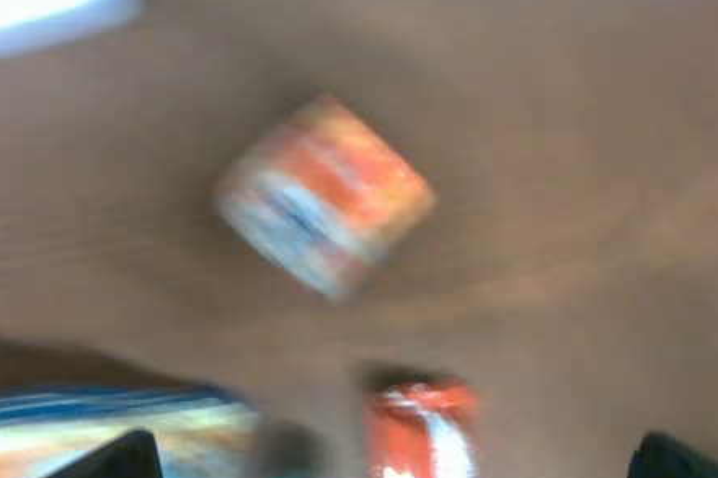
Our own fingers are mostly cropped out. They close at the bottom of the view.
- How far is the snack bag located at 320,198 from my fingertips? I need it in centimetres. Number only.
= 13.4
